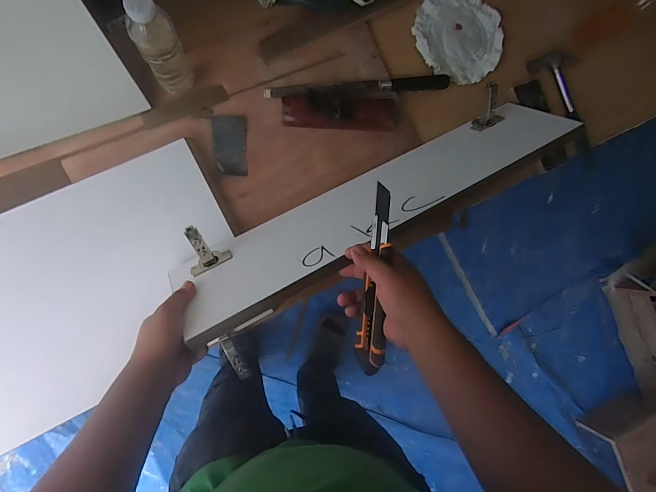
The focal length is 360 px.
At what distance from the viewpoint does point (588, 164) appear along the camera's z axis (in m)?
1.340

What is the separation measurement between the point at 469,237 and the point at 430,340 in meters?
1.042

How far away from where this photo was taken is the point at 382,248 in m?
0.417

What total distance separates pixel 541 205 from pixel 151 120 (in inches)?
52.83

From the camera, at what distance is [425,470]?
1189 mm

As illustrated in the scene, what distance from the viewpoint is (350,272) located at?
487mm

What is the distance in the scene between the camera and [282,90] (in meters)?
0.610

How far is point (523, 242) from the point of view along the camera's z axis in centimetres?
134.3

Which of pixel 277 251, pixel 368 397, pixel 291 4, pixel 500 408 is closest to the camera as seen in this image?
pixel 500 408

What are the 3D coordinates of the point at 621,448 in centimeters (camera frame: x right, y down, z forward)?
(99.4, 68.7, 121.4)

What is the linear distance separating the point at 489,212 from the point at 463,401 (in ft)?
3.535

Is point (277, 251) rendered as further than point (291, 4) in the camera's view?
No

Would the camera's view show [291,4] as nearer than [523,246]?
Yes

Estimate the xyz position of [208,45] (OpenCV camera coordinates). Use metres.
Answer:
(-0.198, -0.331, 0.593)

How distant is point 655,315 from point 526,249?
540mm

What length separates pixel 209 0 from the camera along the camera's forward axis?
23.66 inches

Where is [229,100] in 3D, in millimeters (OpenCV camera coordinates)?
(-165, -243, 600)

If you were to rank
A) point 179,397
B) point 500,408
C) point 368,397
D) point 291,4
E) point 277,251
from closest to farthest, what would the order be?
point 500,408 → point 277,251 → point 291,4 → point 179,397 → point 368,397

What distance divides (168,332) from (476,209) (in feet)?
3.806

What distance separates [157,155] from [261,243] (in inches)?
8.37

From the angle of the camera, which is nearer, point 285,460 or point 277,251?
point 285,460

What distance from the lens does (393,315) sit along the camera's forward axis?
38.5cm

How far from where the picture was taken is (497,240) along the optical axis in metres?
1.326
